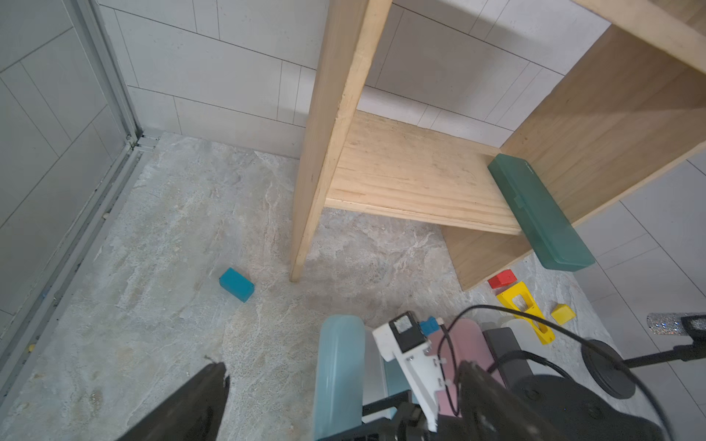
### depth from camera for the small blue block seen at (231, 280)
About 15.4 inches.

### Compute the lateral displacement of the small blue block seen at (231, 280) from the center of the fingertips.
Around 6.9 inches to the left.

